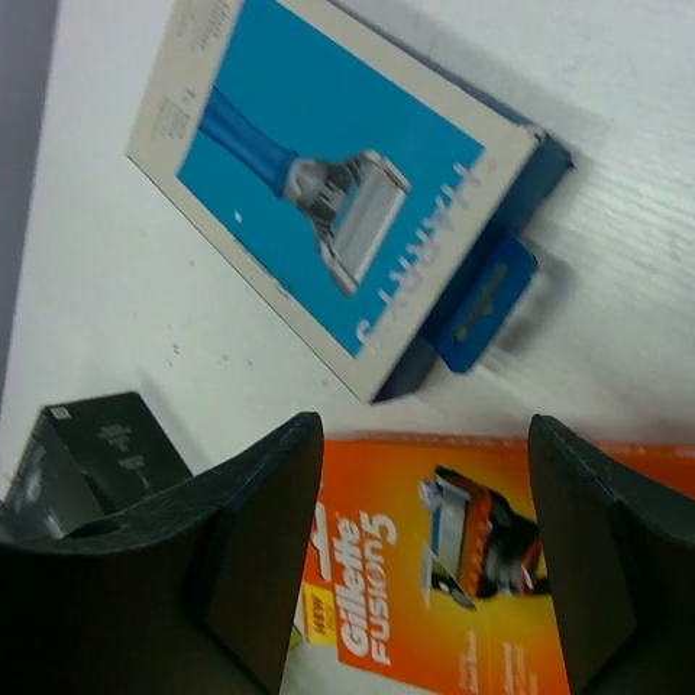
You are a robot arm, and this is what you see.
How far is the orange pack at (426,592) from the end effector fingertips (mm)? 106 millimeters
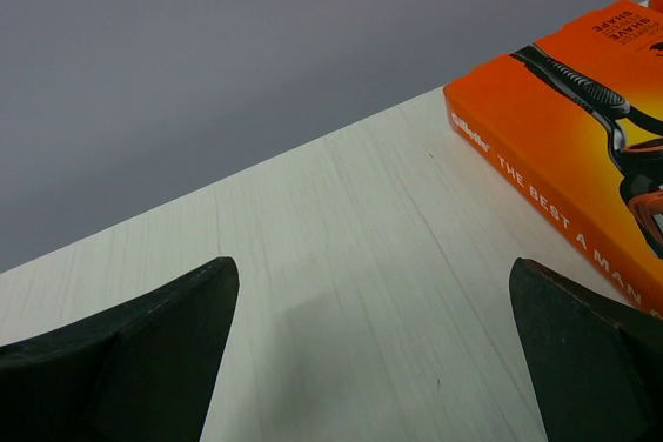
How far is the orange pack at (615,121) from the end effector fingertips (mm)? 101 millimeters
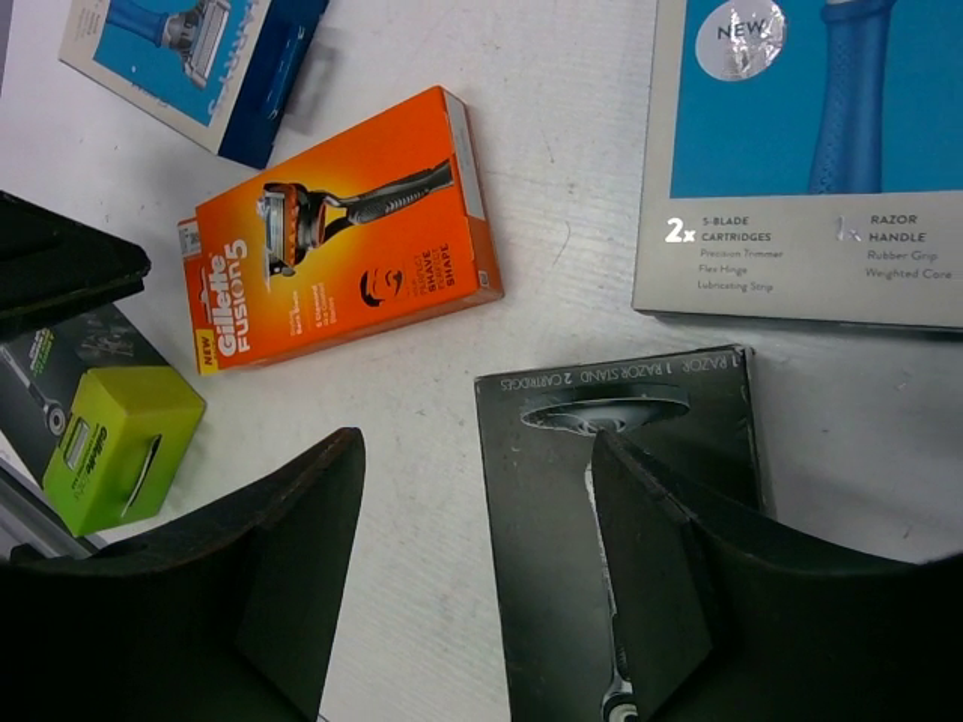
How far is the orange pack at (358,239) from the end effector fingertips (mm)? 167 millimeters
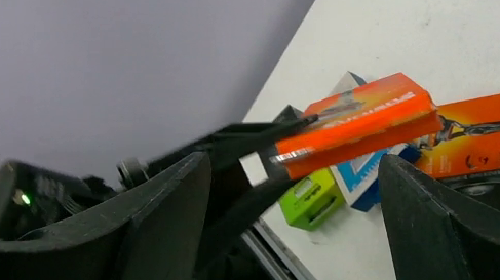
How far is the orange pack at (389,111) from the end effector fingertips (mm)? 108 millimeters
